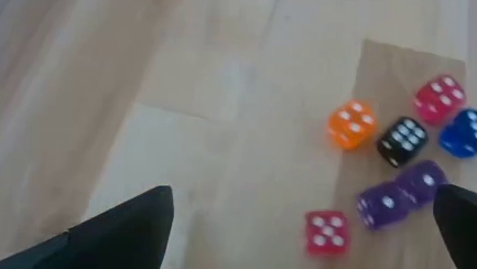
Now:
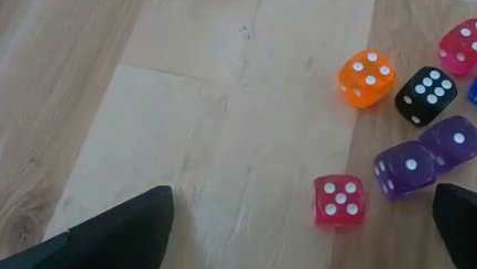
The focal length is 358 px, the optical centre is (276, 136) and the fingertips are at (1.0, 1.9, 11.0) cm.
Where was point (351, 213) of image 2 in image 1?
[336, 244]
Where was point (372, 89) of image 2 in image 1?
[357, 135]
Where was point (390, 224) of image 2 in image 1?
[370, 254]
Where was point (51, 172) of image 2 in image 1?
[72, 198]
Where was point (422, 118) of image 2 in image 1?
[399, 161]
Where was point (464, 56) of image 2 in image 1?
[435, 108]
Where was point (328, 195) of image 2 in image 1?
[317, 228]
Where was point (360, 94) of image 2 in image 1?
[346, 138]
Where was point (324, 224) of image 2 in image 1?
[313, 253]
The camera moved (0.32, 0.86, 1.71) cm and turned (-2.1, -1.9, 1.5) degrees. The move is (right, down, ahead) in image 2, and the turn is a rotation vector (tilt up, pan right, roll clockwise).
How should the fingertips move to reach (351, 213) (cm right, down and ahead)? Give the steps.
Match in image 1: (336, 244)
Lens distortion: small
Corrected for the turn = (336, 244) rotated by (2.1, 1.9, -1.5) degrees = (350, 229)
Shift in y = 229 - 213 = 16 px
Pixels from centre = 229 - 136 = 93 px
Depth = (focal length * move down - pixels from centre * move ahead) / shift = (358 * 0.86 - 93 * 1.71) / 16 = (307.88 - 159.03) / 16 = 148.85 / 16 = 9.3 cm
Right of the camera = (x - centre x) * depth / focal length = (351 - 276) * 9.3 / 358 = 1.9 cm
Down from the camera = (y - centre y) * depth / focal length = (213 - 136) * 9.3 / 358 = 2.0 cm
From the fingertips = (right, down, depth) - fingertips = (1.9, 2.0, 9.3) - (1.0, 1.9, 11.0) = (0.9, 0.1, -1.7) cm
Between the fingers? yes
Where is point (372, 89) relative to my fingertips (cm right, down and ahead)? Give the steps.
Match in image 1: (357, 135)
Lens distortion: small
Corrected for the turn = (357, 135) rotated by (2.1, 1.9, -1.5) degrees = (369, 120)
Shift in y = 120 - 89 = 31 px
Pixels from centre = 120 - 136 = -16 px
Depth = (focal length * move down - pixels from centre * move ahead) / shift = (358 * 0.86 - (-16) * 1.71) / 31 = (307.88 - (-27.36)) / 31 = 335.24 / 31 = 10.8 cm
Right of the camera = (x - centre x) * depth / focal length = (372 - 276) * 10.8 / 358 = 2.9 cm
Down from the camera = (y - centre y) * depth / focal length = (89 - 136) * 10.8 / 358 = -1.4 cm
From the fingertips = (right, down, depth) - fingertips = (2.9, -1.4, 10.8) - (1.0, 1.9, 11.0) = (1.9, -3.3, -0.2) cm
Between the fingers? no
